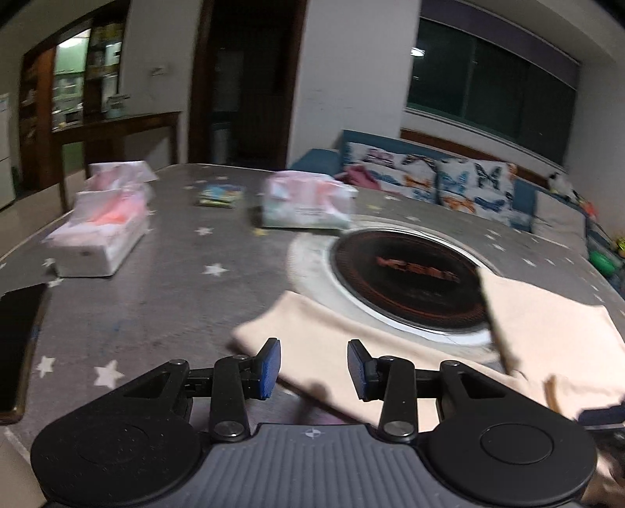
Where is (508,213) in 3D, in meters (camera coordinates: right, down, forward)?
(1.378, -0.433, 1.691)

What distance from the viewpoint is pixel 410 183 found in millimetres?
1705

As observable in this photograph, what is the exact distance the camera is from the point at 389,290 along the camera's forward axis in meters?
0.311

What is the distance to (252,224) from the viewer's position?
0.397 metres

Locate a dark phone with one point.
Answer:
[15, 340]

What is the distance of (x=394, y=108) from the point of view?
175.1cm

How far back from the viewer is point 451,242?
1.495 ft

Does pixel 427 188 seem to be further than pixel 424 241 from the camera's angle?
Yes

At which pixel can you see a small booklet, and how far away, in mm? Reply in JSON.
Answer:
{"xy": [220, 195], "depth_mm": 446}

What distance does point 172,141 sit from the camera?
2005 millimetres

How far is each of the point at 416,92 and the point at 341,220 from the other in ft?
8.481

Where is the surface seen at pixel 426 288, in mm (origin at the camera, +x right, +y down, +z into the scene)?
(132, 15, 324)

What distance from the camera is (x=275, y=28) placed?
2373 millimetres

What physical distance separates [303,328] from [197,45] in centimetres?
245.4

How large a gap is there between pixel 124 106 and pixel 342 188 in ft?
8.011

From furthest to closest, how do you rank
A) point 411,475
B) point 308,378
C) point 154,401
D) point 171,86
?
1. point 171,86
2. point 308,378
3. point 154,401
4. point 411,475

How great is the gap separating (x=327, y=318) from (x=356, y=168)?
1.540 meters

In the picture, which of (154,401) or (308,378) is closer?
(154,401)

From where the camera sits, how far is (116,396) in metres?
0.063
